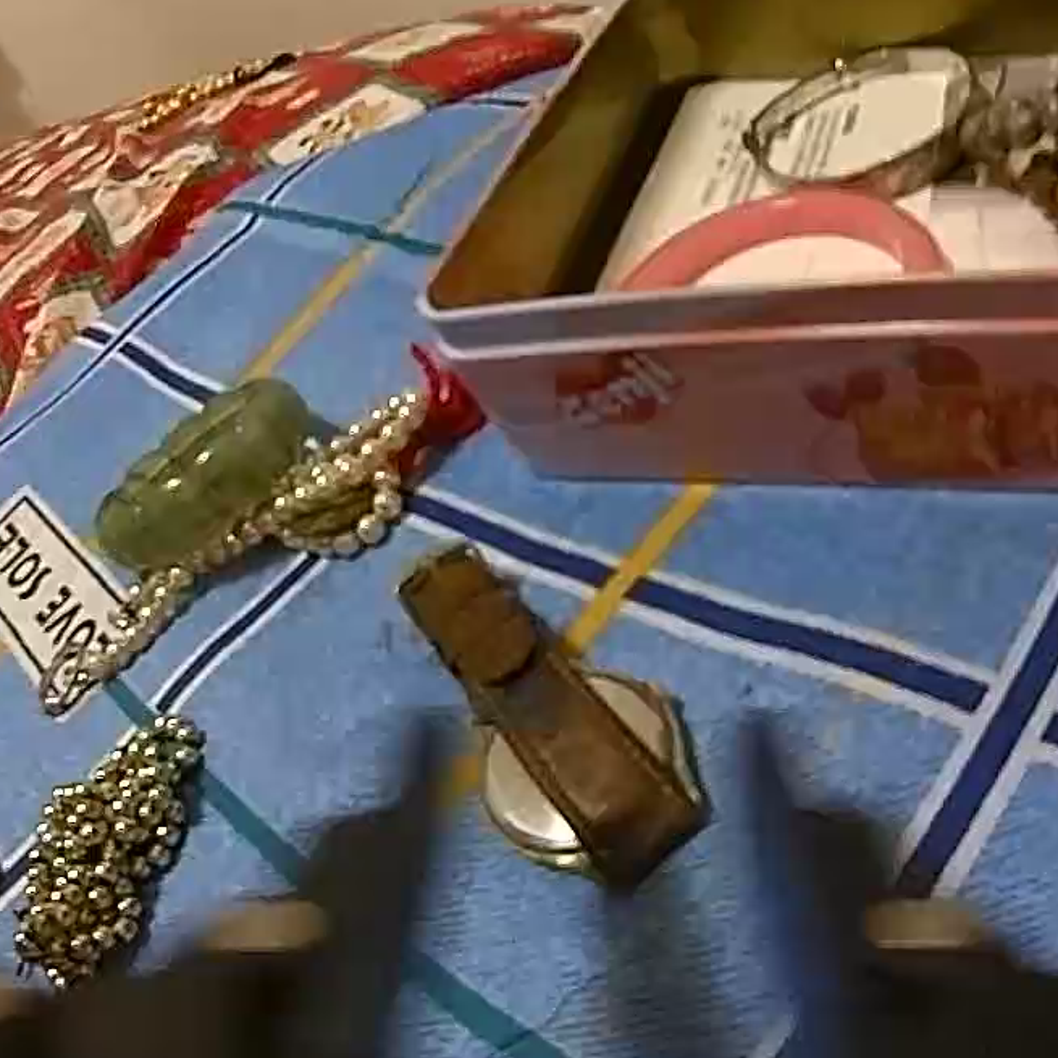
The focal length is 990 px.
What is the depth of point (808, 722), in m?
0.149
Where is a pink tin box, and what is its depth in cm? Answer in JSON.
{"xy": [965, 388], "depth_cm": 15.0}
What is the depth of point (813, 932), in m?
0.079
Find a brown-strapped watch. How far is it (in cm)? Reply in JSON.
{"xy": [577, 745], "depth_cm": 15.0}
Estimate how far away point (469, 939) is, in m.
0.145
